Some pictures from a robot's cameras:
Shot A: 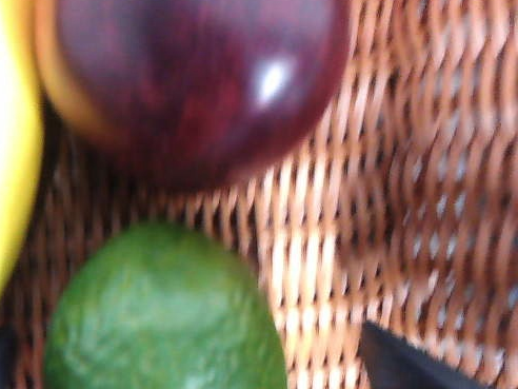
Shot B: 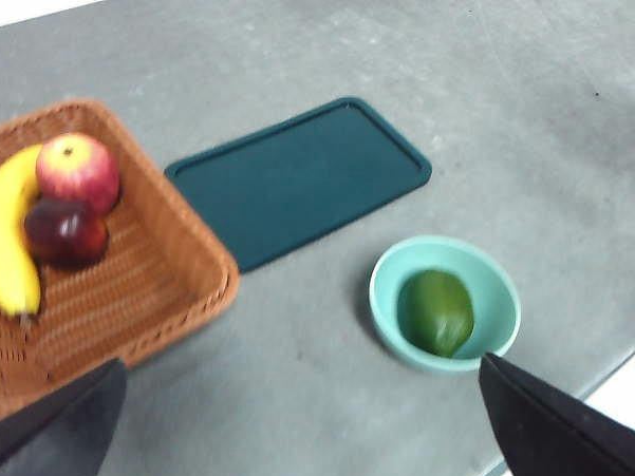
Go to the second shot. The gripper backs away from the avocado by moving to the left.
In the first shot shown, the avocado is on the left.
